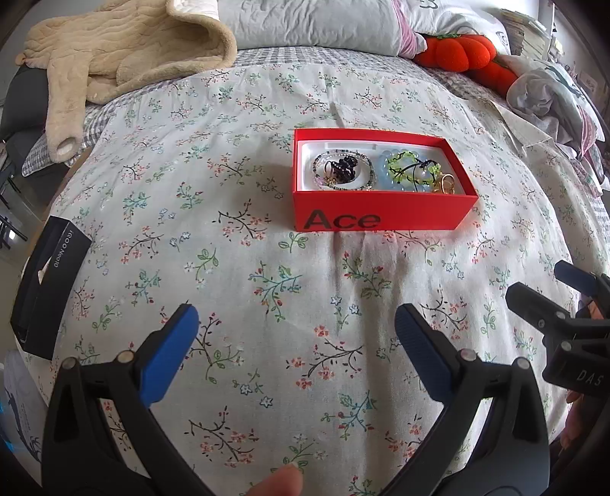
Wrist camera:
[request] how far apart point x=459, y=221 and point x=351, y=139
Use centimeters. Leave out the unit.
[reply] 14.6
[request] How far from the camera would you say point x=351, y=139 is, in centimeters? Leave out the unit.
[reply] 22.9
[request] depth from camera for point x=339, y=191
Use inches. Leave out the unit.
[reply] 6.9
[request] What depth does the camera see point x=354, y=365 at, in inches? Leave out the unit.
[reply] 6.3
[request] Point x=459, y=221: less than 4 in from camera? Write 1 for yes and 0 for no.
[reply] 0
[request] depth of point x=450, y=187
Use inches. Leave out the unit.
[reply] 7.3
